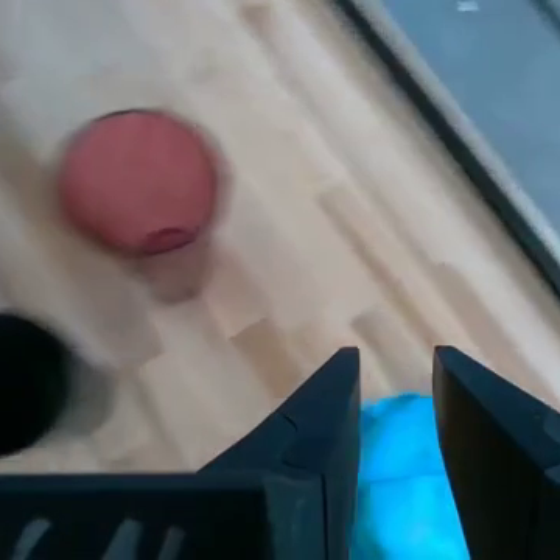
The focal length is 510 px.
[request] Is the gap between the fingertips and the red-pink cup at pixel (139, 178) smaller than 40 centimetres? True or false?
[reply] True.
